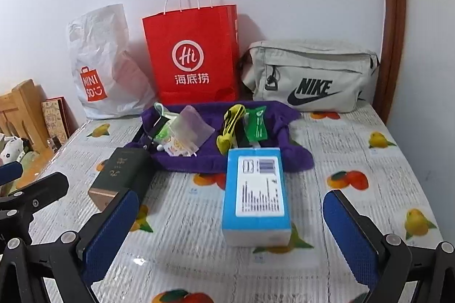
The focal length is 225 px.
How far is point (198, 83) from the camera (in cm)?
58.8
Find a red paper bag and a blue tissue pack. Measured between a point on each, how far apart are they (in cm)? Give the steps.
Red paper bag: at (192, 58), depth: about 55.0 cm
Blue tissue pack: at (257, 196), depth: about 29.7 cm
Difference across the image: about 30.4 cm
Depth difference = 55.0 - 29.7 = 25.3 cm
Straight-line distance = sqrt(difference across the image^2 + depth difference^2) = sqrt(30.4^2 + 25.3^2) = 39.6 cm
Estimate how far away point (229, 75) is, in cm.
56.8
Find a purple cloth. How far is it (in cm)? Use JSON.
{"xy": [277, 141], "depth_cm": 44.7}
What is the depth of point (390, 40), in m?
0.54
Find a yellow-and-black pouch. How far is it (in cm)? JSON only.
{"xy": [232, 127], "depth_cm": 41.7}
